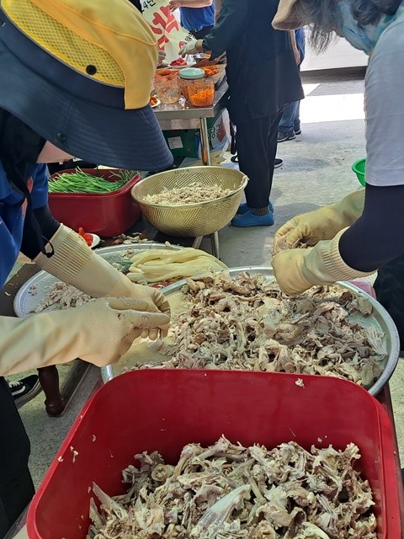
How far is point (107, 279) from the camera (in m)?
1.018
